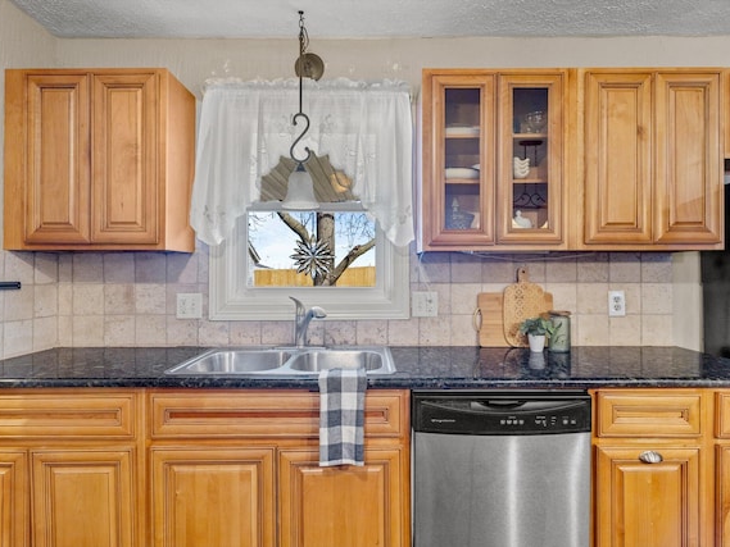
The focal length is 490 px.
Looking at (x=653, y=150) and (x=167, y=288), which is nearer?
(x=653, y=150)

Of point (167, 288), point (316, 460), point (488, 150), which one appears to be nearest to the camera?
point (316, 460)

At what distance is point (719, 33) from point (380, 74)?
1.60m

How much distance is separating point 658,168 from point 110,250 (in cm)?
227

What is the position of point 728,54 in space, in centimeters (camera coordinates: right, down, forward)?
(172, -104, 229)

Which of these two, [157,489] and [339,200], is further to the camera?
[339,200]

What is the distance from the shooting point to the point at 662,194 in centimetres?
195

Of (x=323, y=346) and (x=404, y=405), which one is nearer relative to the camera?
(x=404, y=405)

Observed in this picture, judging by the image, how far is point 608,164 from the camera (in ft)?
6.46

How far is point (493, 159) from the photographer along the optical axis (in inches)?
78.3

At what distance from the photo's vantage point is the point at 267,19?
217cm

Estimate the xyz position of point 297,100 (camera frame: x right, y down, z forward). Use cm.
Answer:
(-31, -79, 222)

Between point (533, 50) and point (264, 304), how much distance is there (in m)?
1.77

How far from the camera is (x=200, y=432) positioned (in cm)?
167

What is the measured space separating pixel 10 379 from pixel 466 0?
222cm

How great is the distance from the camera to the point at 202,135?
7.13 feet

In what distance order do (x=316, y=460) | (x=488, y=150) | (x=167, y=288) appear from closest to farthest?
(x=316, y=460) < (x=488, y=150) < (x=167, y=288)

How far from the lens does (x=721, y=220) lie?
194cm

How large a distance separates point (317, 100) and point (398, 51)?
487 mm

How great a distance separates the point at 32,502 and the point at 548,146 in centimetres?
230

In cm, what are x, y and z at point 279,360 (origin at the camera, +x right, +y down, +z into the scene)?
(-39, 40, 224)

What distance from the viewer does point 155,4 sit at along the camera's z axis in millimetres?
2050

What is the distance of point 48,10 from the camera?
2106 mm
